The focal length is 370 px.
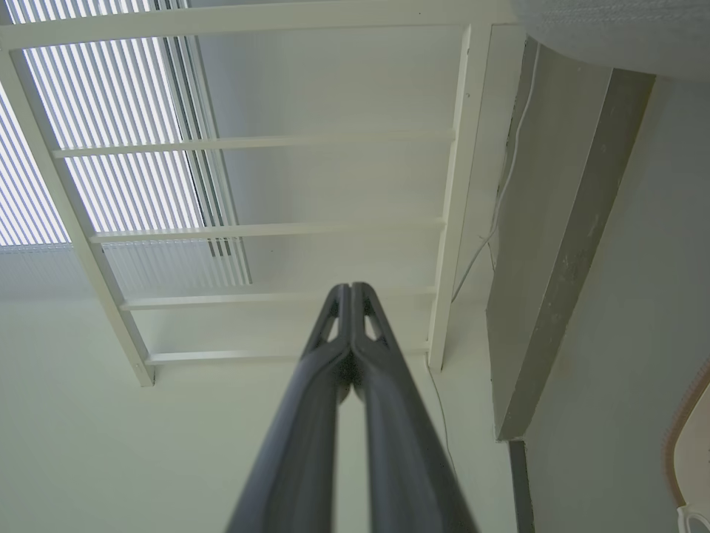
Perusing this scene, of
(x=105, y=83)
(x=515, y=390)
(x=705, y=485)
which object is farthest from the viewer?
(x=515, y=390)

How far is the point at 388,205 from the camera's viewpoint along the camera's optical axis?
103.7 centimetres

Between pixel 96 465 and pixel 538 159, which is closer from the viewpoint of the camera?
pixel 538 159

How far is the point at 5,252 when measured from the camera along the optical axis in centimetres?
110.3

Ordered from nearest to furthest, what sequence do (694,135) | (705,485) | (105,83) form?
(705,485) → (694,135) → (105,83)

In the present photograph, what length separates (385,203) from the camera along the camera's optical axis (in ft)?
3.394

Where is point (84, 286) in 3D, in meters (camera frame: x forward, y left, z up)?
(1.145, 0.901, -0.066)

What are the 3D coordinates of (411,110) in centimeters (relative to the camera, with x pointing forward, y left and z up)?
(90.8, -14.2, 39.2)

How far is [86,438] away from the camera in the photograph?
988 millimetres

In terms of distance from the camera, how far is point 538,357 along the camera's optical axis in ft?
2.768

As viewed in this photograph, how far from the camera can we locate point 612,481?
66.8 cm

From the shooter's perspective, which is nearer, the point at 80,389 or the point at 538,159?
the point at 538,159

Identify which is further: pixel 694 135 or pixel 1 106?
pixel 1 106

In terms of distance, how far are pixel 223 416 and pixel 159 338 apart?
301 mm

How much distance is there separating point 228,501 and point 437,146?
1085 mm

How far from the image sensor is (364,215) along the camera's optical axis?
1050mm

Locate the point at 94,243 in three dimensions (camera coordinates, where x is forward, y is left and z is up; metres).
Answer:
(0.799, 0.605, 0.054)

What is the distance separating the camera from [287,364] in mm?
1053

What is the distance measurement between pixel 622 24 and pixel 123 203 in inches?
38.72

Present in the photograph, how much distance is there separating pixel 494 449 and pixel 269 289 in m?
0.798

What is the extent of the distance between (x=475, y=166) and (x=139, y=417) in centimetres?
117.0

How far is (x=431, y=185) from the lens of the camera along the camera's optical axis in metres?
1.012

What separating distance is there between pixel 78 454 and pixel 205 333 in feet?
1.616
